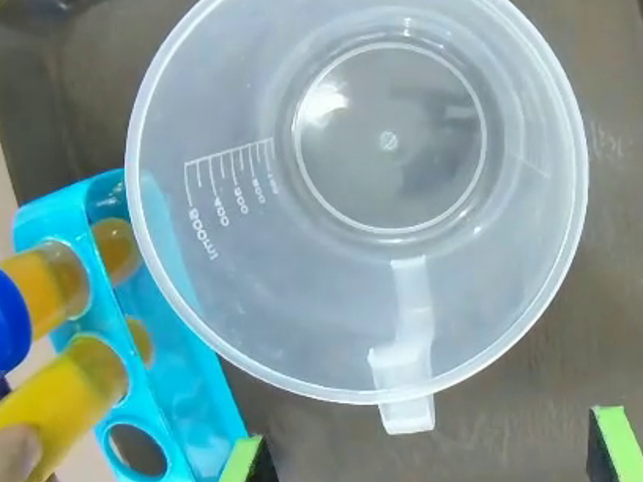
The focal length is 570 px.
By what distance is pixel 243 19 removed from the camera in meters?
0.120

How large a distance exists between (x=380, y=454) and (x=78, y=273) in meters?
0.161

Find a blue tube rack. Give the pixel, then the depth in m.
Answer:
(139, 366), 0.201 m

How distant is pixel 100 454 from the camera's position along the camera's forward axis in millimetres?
298

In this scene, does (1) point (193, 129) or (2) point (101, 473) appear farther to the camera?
(2) point (101, 473)

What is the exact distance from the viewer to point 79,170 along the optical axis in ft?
0.812

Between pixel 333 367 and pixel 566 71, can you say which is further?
pixel 566 71

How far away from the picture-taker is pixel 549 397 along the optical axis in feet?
0.771

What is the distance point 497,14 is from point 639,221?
14.9 cm

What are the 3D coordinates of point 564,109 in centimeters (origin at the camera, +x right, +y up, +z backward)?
(4.5, 2.5, -9.9)

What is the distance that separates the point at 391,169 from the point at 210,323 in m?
0.119

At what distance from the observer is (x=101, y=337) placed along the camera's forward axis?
0.200 meters

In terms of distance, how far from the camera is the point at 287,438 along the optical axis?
26.5 centimetres

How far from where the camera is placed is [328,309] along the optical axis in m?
0.155

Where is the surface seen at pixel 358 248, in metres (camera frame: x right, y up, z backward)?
(0.013, -0.003, -0.209)

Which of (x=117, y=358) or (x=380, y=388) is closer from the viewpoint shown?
(x=380, y=388)

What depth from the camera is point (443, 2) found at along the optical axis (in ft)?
0.372

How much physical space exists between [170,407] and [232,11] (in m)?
0.156

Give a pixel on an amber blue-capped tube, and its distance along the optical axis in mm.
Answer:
(3, 307), 144 mm

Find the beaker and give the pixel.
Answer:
(360, 152)
